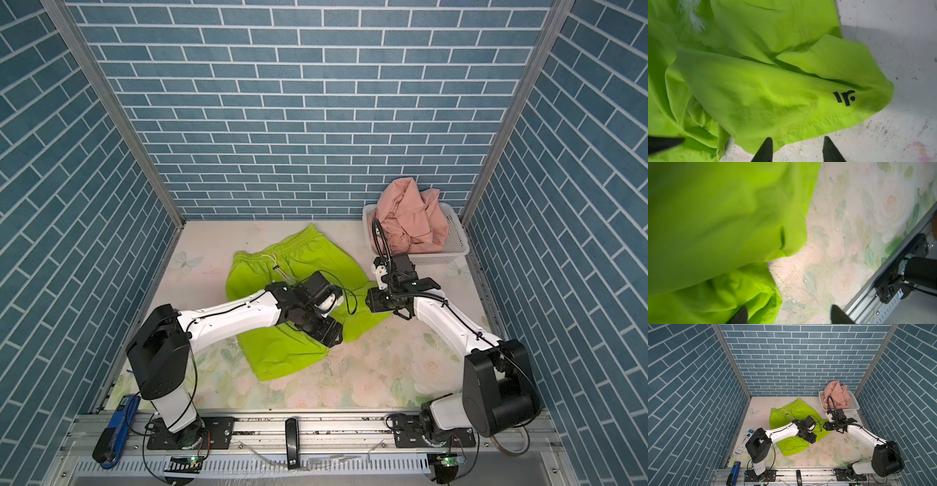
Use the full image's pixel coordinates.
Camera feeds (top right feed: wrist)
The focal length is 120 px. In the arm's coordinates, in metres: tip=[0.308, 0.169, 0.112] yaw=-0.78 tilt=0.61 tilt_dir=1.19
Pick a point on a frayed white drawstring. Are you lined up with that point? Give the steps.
Frayed white drawstring: at (692, 2)
Where the gripper would land if lowered vertically: (808, 118)
Gap right in the picture: about -0.222 m
Gap up in the picture: about 0.194 m
Picture right, in the arm's axes = (cos(yaw), sin(yaw)) = (cos(-0.78), sin(-0.78)) = (0.711, -0.703)
Picture up, in the arm's axes = (-sin(yaw), cos(yaw)) = (0.703, 0.711)
Move = gap right * picture right + gap up * picture up = -0.222 * (0.711, -0.703) + 0.194 * (0.703, 0.711) = (-0.021, 0.294) m
Target = tip + move = (0.308, 0.169) + (-0.021, 0.294) = (0.287, 0.463) m
Distance to move = sqrt((-0.021)^2 + 0.294^2) = 0.295 m
Lined up (within 0.02 m)? 0.295 >= 0.02, so no
